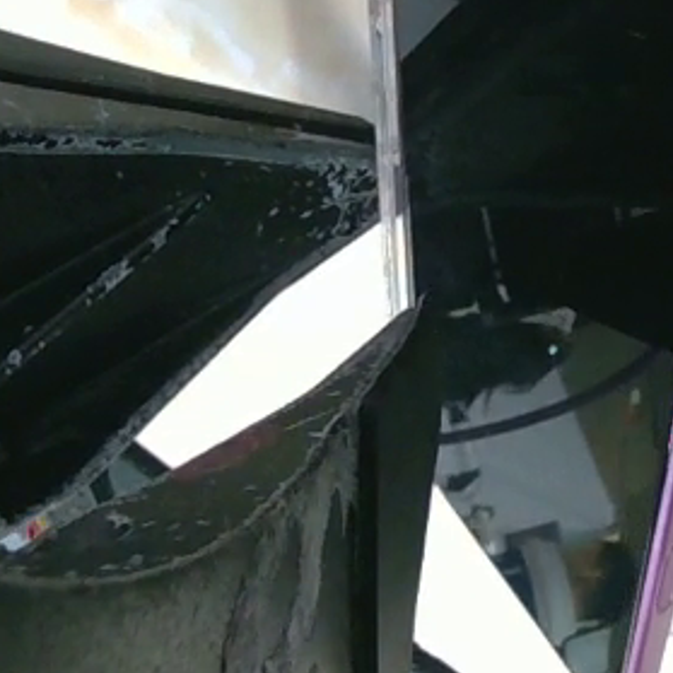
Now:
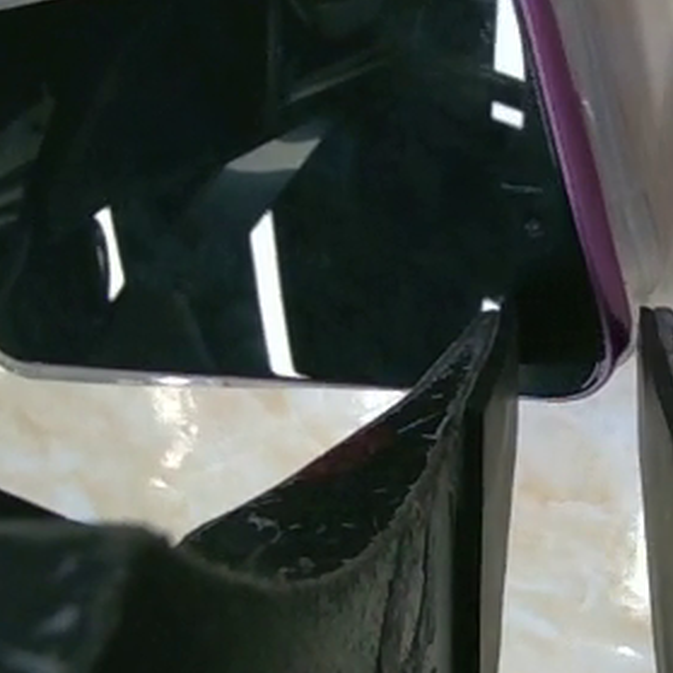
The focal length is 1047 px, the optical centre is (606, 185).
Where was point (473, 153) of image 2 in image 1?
moved
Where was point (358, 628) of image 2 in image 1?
on the gripper
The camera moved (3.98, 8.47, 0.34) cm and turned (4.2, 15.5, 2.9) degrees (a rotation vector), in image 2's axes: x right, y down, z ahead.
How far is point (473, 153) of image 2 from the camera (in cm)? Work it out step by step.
In image 1: it moved, so can't triangulate
Depth ≈ 14.5 cm
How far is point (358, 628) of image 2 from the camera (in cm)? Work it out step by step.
In image 1: it moves with the camera, so can't triangulate
Depth ≈ 5.2 cm
